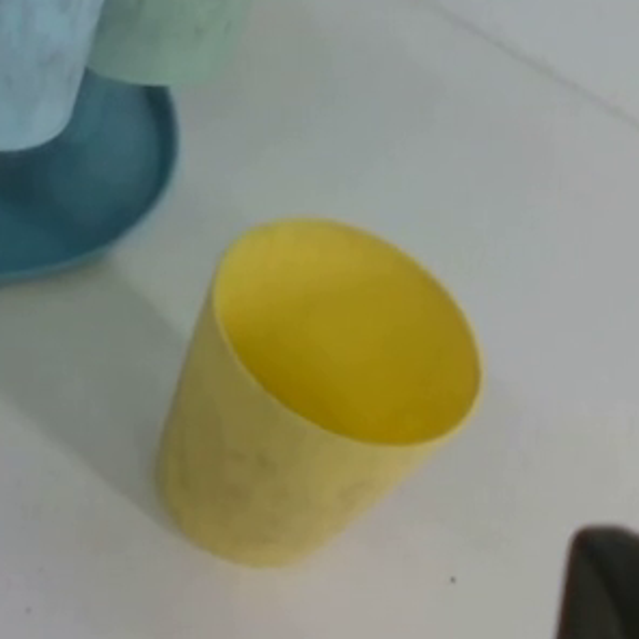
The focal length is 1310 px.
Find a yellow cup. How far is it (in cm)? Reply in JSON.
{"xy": [331, 363], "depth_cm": 39.9}
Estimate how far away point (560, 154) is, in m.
0.593
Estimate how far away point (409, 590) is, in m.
0.406
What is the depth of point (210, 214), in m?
0.493
